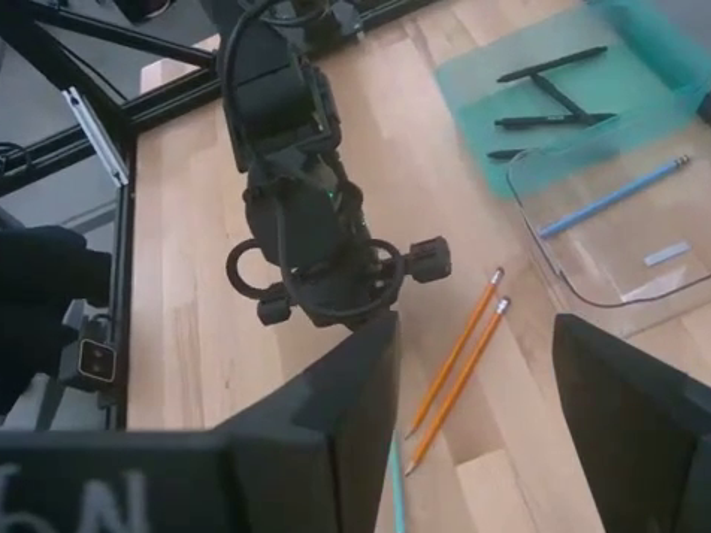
The distance from the camera to the orange pencil at x=504, y=303 is 0.47 m.
The lateral move that lines the hand up with the orange pencil at x=504, y=303 is 0.06 m to the right.
